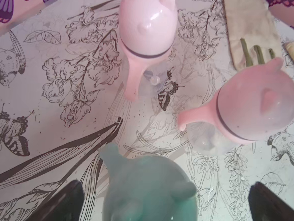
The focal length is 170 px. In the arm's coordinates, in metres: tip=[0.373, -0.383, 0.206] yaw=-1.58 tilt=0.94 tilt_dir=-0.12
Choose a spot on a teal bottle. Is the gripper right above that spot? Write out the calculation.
Teal bottle: pixel (147, 204)
Where the gripper would land: (165, 190)
Offset right in the picture ≈ -0.010 m
Offset up in the picture ≈ -0.006 m
Picture right, in the arm's axes = (cos(yaw), sin(yaw)) = (cos(-1.58), sin(-1.58)) = (-0.009, -1.000)
Picture up, in the arm's axes = (-sin(yaw), cos(yaw)) = (1.000, -0.009)
Move = offset right * picture right + offset up * picture up = -0.010 * (-0.009, -1.000) + (-0.006) * (1.000, -0.009) = (-0.006, 0.010) m
Goal = tip + move = (0.373, -0.383) + (-0.006, 0.010) = (0.367, -0.373) m
Distance to move = sqrt((-0.006)^2 + 0.010^2) = 0.012 m
Lined up (within 0.02 m)? 0.012 < 0.02, so yes
